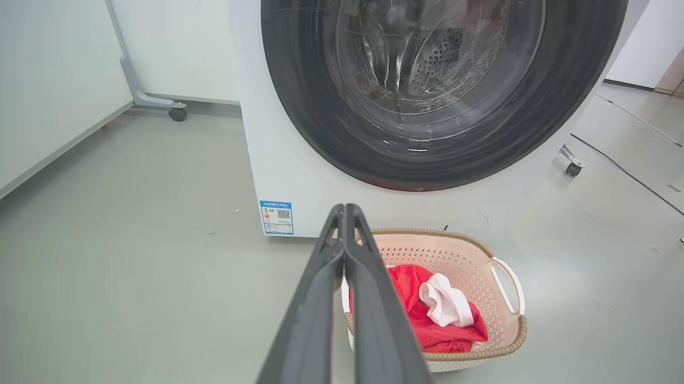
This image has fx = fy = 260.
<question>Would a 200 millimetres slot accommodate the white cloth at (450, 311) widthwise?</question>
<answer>yes</answer>
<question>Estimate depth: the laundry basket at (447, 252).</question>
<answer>544 millimetres</answer>
